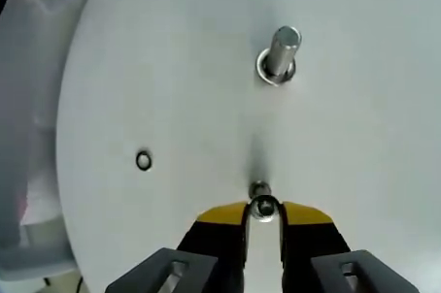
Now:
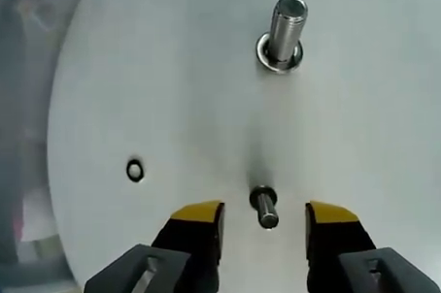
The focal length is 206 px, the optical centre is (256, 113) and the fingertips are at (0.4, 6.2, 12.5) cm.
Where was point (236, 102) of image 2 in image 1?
[237, 107]
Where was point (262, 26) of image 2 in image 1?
[262, 39]
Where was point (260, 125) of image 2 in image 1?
[257, 129]
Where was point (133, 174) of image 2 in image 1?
[142, 164]
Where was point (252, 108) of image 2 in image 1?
[250, 113]
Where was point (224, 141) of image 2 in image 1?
[226, 141]
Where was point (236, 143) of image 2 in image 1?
[237, 143]
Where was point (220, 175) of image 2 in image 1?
[221, 170]
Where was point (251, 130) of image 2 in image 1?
[248, 133]
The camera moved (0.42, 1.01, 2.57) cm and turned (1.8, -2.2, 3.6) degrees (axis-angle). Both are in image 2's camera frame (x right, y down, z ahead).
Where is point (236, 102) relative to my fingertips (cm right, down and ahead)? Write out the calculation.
Same point in image 1: (237, 107)
Lens distortion: too large to triangulate
Depth by eye ≈ 15.5 cm
Right of the camera = (x - centre x) × depth / focal length = (236 - 256) × 15.5 / 206 = -1.5 cm
Down from the camera = (y - centre y) × depth / focal length = (102 - 113) × 15.5 / 206 = -0.8 cm
From the fingertips = (right, down, depth) - fingertips = (-1.5, -0.8, 15.5) - (0.4, 6.2, 12.5) = (-1.9, -7.0, 3.0) cm
Would closing now pinch that exact spot? no
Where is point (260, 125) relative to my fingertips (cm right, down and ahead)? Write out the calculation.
Same point in image 1: (257, 129)
Lens distortion: small
With the camera's turn undone = (257, 129) rotated by (-1.8, 2.2, -3.6) degrees = (266, 135)
Parallax in y = 135 - 125 = 10 px
Pixels from centre = 135 - 113 = 22 px
Depth = (focal length × move down - pixels from centre × move ahead) / parallax = (206 × 1.01 - 22 × 2.57) / 10 = (208.06 - 56.54) / 10 = 151.52 / 10 = 15.2 cm
Right of the camera = (x - centre x) × depth / focal length = (260 - 256) × 15.2 / 206 = 0.3 cm
Down from the camera = (y - centre y) × depth / focal length = (125 - 113) × 15.2 / 206 = 0.9 cm
From the fingertips = (right, down, depth) - fingertips = (0.3, 0.9, 15.2) - (0.4, 6.2, 12.5) = (-0.1, -5.3, 2.7) cm
Would closing now pinch that exact spot? no
